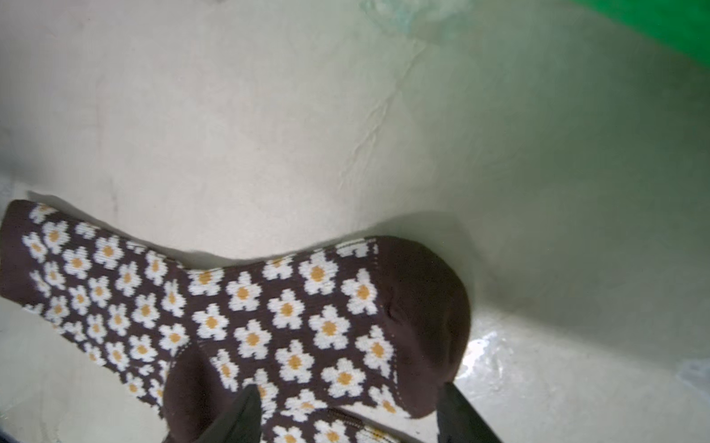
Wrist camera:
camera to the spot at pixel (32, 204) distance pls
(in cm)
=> 21.3
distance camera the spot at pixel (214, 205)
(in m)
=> 0.165
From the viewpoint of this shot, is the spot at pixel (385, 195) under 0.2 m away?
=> yes
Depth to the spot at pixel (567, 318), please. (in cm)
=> 11.8
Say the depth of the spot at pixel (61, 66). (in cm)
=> 18.8
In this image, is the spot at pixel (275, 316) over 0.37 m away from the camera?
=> no
